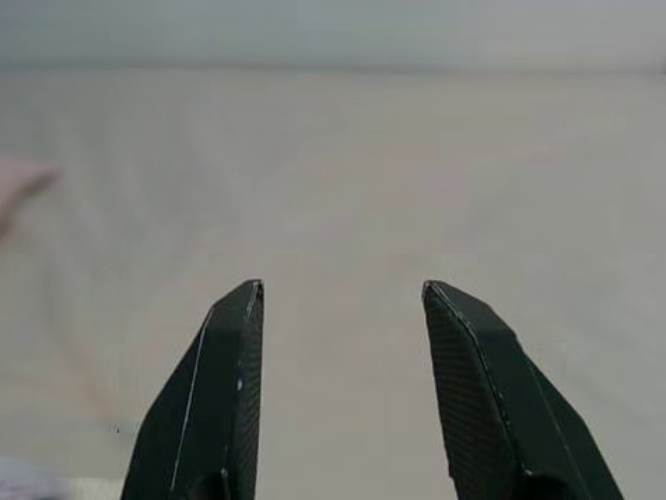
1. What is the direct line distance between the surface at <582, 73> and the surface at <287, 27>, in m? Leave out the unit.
0.453
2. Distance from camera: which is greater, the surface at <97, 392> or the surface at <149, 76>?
surface at <149, 76>
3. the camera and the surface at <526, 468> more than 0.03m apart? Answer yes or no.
Yes.
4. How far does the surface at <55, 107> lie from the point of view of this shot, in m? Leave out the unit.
0.815
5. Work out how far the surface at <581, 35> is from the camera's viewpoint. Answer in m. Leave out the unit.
0.852
